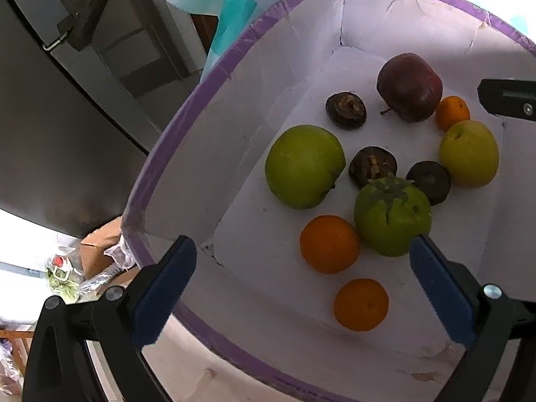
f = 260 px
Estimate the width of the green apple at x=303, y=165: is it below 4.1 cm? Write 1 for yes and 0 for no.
0
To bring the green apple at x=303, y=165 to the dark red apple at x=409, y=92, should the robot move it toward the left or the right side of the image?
right
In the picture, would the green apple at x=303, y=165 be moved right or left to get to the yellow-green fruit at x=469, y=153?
right
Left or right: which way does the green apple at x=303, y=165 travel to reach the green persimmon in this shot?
right
